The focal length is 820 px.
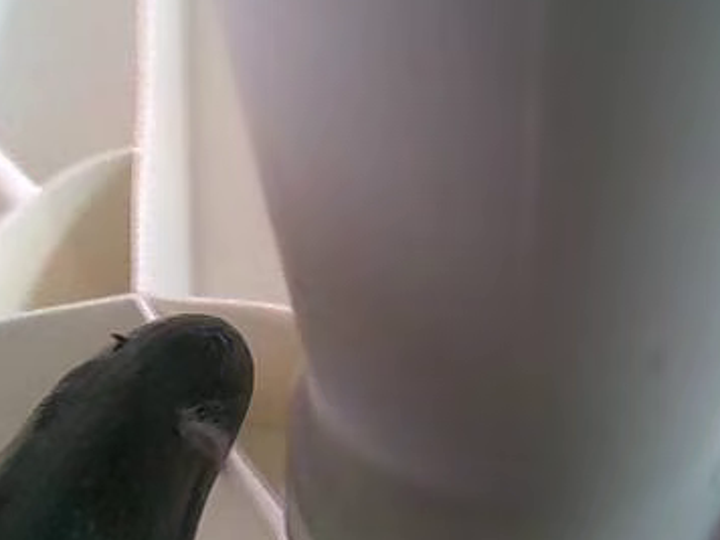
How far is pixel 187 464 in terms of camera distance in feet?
0.258

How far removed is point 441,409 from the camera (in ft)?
0.194

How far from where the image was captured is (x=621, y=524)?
0.061 meters

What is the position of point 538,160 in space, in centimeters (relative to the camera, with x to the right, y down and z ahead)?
(1.0, -0.6, 4.5)

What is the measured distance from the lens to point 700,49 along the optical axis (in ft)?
0.136

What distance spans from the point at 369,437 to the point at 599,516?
0.74 inches

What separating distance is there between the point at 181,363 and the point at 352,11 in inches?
2.09

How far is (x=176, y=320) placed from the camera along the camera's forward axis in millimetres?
96

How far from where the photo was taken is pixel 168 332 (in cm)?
9.2

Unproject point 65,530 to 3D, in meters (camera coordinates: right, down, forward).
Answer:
(-0.023, 0.020, 0.065)

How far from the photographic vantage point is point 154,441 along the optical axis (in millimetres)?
76

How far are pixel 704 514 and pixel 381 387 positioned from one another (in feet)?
0.089

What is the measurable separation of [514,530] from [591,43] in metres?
0.038

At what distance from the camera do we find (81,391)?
77 mm

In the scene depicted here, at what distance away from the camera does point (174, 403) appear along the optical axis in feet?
0.266

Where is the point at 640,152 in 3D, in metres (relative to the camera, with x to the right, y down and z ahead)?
(0.016, -0.007, 0.046)

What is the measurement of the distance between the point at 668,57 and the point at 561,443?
2.8 centimetres

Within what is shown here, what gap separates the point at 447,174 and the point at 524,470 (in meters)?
0.025
